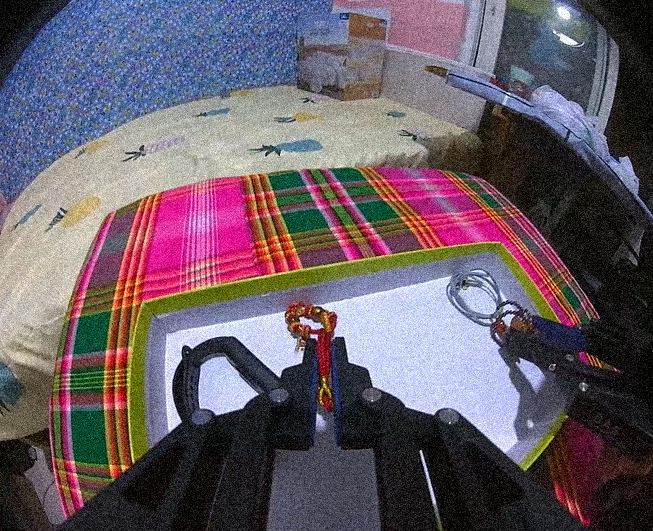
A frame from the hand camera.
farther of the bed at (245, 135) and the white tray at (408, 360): The bed.
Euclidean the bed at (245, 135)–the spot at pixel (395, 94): 40 in.
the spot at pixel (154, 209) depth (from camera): 9 in.
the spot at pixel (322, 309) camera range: 6 in.
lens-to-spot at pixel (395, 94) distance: 42 in.
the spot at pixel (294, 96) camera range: 39 in.
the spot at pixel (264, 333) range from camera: 6 in.
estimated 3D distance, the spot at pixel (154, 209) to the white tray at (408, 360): 11 in.
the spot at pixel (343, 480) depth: 4 in.
